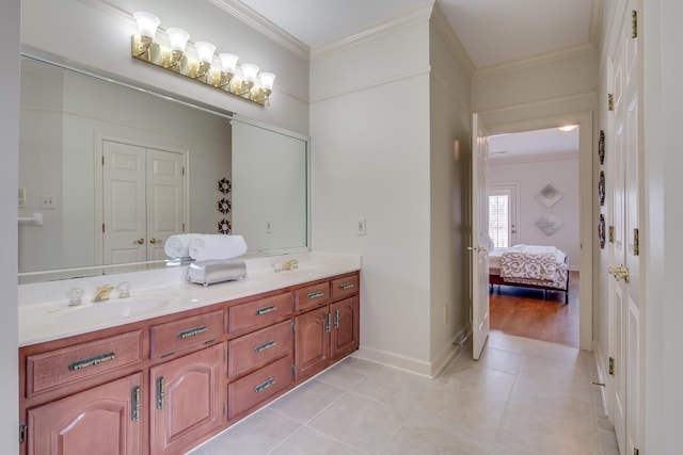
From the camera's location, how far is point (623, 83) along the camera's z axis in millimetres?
1560

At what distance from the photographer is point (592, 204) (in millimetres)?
2902

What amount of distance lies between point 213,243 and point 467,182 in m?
2.59

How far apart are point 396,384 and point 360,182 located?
1566 mm

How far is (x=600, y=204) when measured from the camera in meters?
2.65

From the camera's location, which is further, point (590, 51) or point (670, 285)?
point (590, 51)

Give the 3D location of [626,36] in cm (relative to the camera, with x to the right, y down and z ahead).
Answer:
(128, -86, 148)

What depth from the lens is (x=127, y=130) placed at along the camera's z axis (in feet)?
6.02

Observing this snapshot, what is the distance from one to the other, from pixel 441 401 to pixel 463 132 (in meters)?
2.40

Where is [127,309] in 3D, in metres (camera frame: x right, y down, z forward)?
(-1.06, 0.41, 1.63)

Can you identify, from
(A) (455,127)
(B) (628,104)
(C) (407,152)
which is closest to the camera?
(B) (628,104)

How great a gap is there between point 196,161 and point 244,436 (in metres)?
1.68

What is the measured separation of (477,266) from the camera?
276 cm

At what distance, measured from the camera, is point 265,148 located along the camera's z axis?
2.67m

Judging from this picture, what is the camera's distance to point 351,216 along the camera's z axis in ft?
9.18

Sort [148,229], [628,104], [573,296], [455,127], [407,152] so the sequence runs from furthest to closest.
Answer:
[573,296]
[455,127]
[407,152]
[148,229]
[628,104]

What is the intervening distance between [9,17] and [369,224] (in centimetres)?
226

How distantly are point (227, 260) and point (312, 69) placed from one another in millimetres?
1954

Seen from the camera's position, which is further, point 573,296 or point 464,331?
point 573,296

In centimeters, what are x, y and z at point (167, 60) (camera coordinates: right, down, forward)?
(-104, -100, 196)

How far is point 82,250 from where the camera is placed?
1667mm

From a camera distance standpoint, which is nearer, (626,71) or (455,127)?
(626,71)

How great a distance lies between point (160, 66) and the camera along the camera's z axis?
195cm
